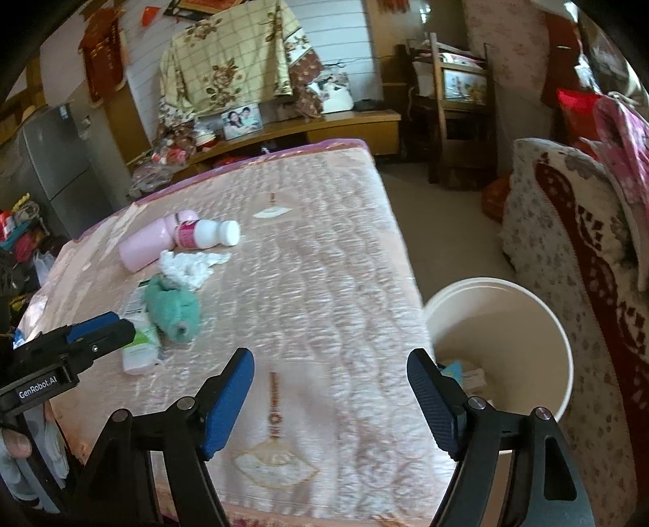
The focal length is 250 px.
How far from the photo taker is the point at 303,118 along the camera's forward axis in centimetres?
130.4

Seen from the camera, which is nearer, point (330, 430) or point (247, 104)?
point (330, 430)

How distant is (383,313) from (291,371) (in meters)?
0.10

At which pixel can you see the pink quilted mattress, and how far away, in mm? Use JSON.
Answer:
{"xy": [308, 260], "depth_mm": 313}

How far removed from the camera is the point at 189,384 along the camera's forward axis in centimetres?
21.8

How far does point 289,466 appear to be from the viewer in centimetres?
15.7

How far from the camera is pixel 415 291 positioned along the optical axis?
0.26 meters

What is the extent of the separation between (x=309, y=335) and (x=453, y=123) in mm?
1398

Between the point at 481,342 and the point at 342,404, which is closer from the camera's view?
the point at 342,404

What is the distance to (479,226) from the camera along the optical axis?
0.97 m

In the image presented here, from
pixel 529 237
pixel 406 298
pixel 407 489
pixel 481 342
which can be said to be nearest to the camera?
pixel 407 489

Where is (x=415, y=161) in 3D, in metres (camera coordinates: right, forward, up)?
(0.613, 1.498, 0.877)

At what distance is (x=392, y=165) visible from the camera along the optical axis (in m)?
1.52

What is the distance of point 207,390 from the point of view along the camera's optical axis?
3.16 inches

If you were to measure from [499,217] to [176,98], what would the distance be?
197.9cm

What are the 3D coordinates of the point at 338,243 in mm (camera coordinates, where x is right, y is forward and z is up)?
(15, 326, 58)

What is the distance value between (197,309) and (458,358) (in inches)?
20.30

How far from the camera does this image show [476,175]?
111.2 cm
